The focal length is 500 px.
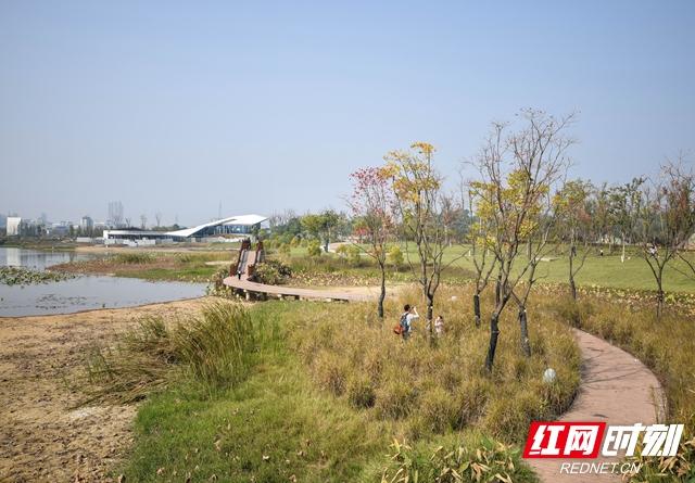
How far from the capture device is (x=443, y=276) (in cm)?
3041

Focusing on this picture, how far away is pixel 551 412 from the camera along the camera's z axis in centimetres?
739

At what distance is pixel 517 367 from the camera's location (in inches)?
346

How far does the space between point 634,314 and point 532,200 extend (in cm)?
606

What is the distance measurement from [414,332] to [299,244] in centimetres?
5206

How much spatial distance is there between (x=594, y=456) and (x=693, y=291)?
19.1 metres

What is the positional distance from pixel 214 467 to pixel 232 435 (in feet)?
2.40

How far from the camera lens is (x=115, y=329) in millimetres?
15984

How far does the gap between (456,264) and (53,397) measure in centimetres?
2820

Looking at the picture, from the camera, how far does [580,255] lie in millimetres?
35438

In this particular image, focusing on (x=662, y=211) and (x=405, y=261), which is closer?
(x=662, y=211)

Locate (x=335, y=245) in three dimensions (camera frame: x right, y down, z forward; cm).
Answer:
(-180, 63, 7194)

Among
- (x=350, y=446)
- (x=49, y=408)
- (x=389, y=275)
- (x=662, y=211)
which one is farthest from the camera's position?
(x=389, y=275)

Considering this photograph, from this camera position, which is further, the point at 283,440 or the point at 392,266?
the point at 392,266

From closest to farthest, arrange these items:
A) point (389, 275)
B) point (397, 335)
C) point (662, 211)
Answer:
point (397, 335) < point (662, 211) < point (389, 275)

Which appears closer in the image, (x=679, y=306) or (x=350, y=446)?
(x=350, y=446)

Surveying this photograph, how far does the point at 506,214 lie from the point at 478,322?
2.84 metres

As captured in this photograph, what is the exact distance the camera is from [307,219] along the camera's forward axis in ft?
180

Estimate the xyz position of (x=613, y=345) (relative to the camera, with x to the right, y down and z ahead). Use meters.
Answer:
(6.30, 2.47, 11.82)

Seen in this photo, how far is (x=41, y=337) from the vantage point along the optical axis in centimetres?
1505

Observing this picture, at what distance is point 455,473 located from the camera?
4.87 m

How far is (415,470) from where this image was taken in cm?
504

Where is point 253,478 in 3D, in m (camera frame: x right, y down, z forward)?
(-1.18, 2.98, 6.28)
